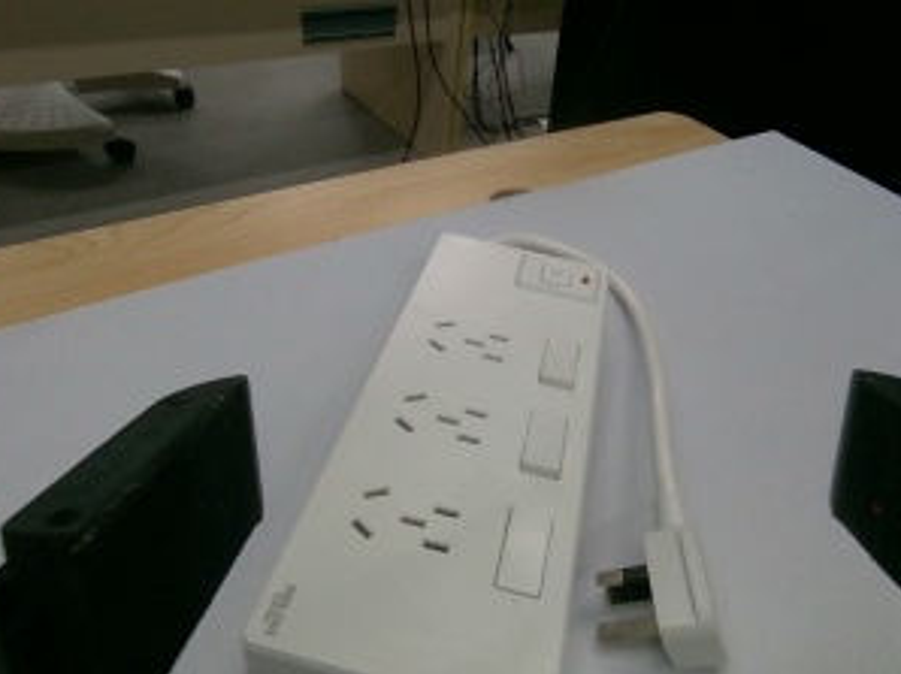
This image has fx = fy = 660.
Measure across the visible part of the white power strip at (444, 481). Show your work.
True span ≈ 8.4 cm
Endpoints: (327, 467), (582, 499)
Apparent span = √((582 - 327)² + (499 - 467)²) = 257 px
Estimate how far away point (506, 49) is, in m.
1.758
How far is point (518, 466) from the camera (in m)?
0.224
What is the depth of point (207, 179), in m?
1.577
